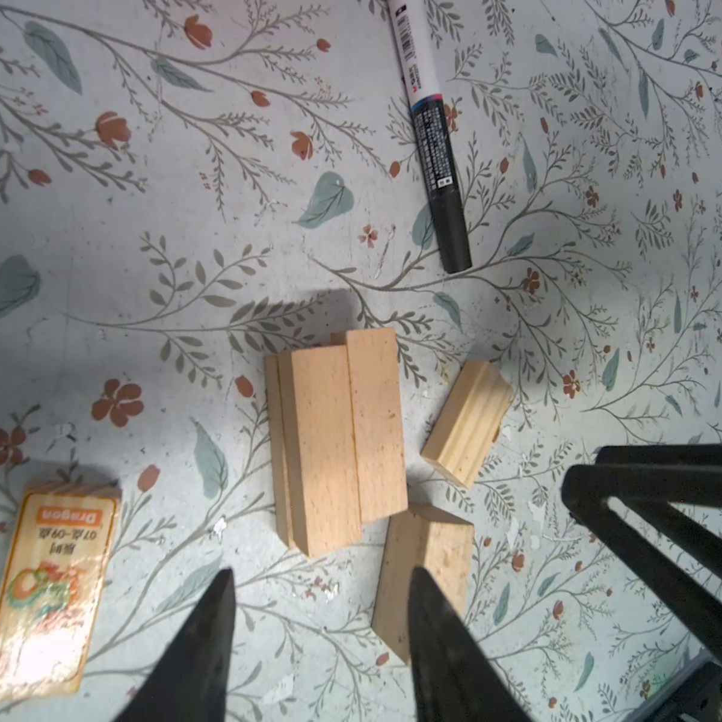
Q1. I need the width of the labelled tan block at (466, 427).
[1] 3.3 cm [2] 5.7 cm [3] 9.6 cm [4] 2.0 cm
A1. 1

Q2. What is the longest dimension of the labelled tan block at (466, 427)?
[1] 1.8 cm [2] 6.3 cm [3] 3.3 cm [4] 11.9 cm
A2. 2

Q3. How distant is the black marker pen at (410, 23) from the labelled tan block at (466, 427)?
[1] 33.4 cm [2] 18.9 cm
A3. 2

